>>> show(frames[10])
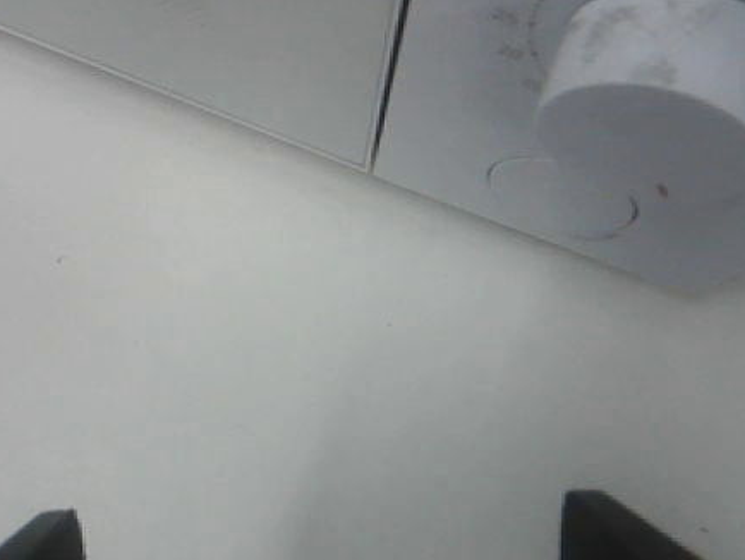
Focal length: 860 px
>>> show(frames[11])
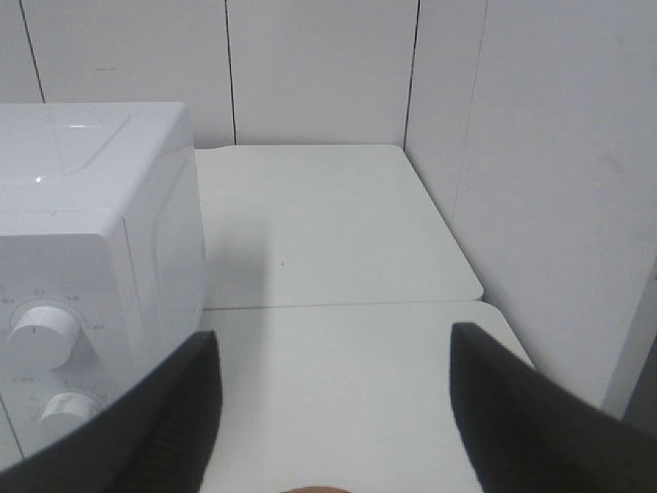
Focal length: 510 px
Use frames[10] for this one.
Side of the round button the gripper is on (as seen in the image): left
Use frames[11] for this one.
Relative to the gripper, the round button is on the left.
